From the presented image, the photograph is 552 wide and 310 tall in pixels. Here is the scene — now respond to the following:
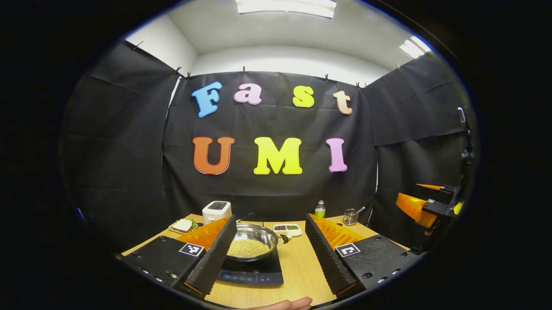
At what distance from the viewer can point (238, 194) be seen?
91.0 cm

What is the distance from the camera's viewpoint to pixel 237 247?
0.415m

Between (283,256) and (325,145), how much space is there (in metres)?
0.880

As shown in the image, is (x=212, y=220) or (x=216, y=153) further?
(x=216, y=153)

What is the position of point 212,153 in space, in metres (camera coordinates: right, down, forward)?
(-0.451, -0.028, 0.927)

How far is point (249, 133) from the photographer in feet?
3.237

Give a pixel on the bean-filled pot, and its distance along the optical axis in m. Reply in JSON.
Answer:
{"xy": [252, 242], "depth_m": 0.471}

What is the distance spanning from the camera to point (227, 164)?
3.058ft

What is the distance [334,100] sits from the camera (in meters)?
1.056

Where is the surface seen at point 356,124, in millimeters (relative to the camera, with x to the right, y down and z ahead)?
(716, -327, 1016)

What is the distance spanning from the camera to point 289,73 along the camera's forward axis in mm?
1091

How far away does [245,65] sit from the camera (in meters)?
1.153

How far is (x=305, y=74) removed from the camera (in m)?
1.159

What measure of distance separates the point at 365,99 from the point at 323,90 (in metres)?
0.474

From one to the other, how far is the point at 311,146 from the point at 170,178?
3.642 feet

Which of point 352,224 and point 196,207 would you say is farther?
point 196,207

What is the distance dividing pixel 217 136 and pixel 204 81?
0.667m

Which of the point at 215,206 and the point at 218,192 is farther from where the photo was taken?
the point at 218,192

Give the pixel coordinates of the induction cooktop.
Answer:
[254,272]
